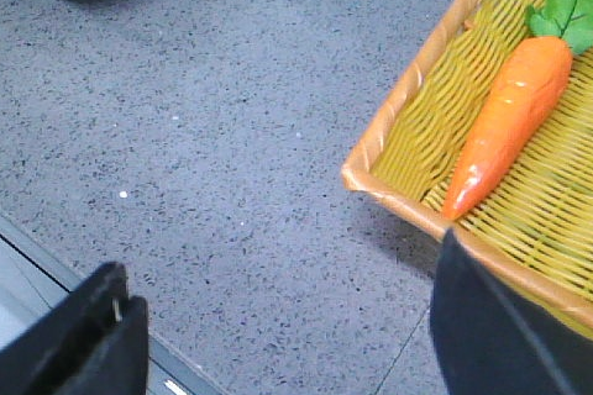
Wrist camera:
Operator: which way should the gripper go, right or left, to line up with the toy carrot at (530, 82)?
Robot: Right
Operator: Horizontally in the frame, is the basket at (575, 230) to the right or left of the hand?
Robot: Right
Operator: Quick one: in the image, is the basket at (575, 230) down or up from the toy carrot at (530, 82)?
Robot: Down
